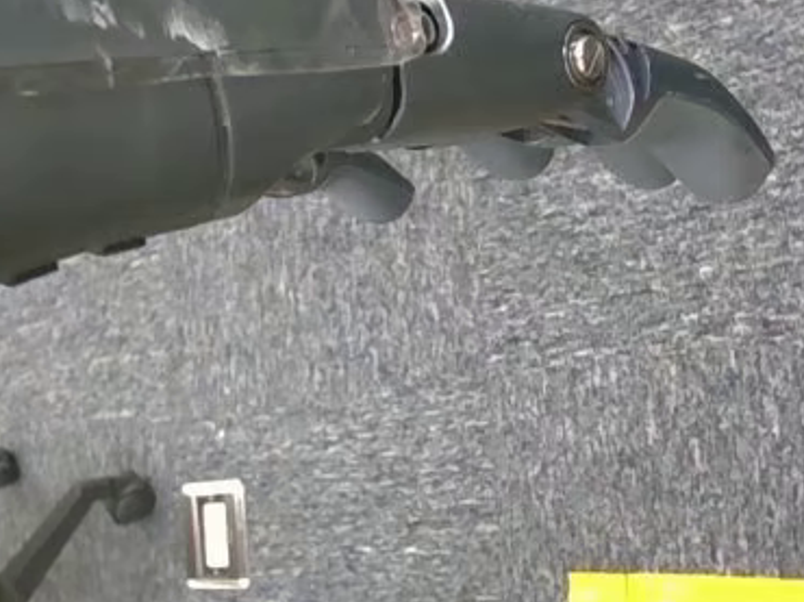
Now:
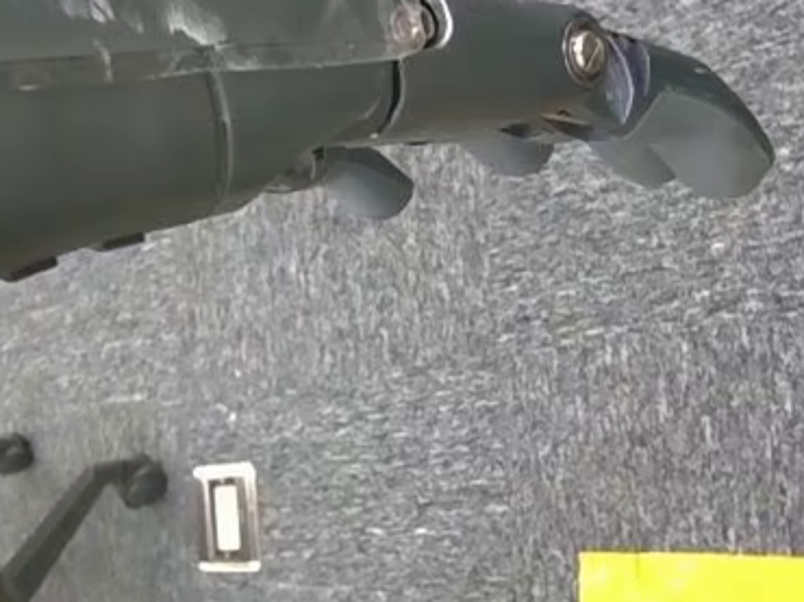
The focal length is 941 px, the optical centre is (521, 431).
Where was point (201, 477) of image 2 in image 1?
[189, 493]
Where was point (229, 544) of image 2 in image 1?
[217, 561]
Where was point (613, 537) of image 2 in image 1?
[602, 558]
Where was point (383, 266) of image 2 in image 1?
[372, 285]
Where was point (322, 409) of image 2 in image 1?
[312, 427]
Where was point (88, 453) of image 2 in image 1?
[75, 469]
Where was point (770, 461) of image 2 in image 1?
[758, 484]
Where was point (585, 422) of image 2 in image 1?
[574, 443]
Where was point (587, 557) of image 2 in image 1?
[576, 577]
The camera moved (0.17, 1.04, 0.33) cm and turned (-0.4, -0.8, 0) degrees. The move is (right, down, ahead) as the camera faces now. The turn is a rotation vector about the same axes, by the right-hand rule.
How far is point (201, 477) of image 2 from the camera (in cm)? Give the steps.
In image 1: (189, 493)
Lens distortion: small
With the camera's turn undone = (189, 493) rotated by (0.4, 0.8, 0) degrees = (204, 486)
Disparity in y = 486 - 477 = 9 px, too small to triangulate
Depth: about 103.2 cm
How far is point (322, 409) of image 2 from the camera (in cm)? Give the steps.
In image 1: (312, 427)
Lens distortion: small
With the camera's turn undone = (312, 427) rotated by (0.4, 0.8, 0) degrees = (326, 420)
Disparity in y = 420 - 409 = 11 px
Pixels from centre = 420 - 431 = -11 px
Depth = (focal length * move down - pixels from centre * move ahead) / disparity = (941 * 1.04 - (-11) * 0.33) / 11 = (978.64 - (-3.63)) / 11 = 982.27 / 11 = 89.3 cm
